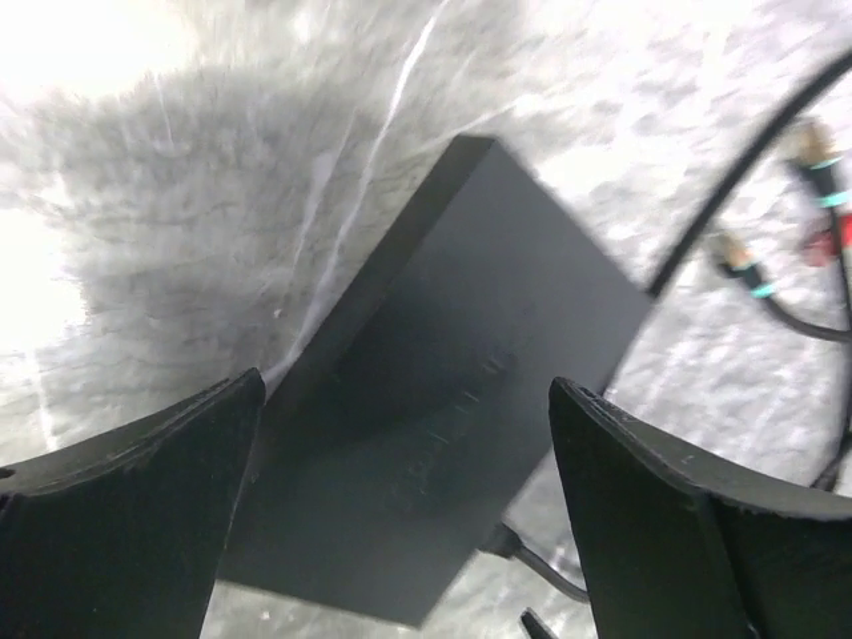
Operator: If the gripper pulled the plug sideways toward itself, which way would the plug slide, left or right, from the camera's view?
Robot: left
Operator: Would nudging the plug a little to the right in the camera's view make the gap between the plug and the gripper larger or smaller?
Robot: larger
